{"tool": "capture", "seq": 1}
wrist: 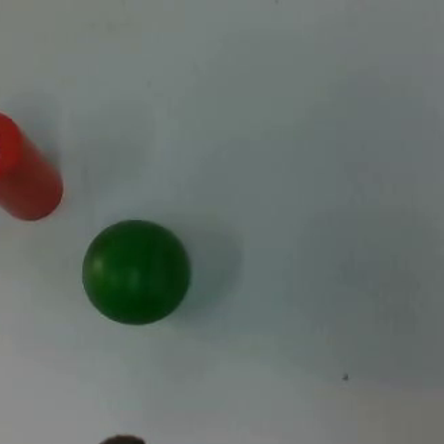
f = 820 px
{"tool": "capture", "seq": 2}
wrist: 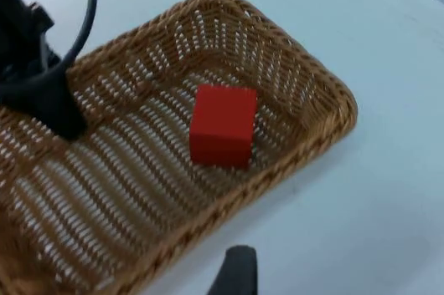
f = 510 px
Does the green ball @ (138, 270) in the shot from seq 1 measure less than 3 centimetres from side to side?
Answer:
No.
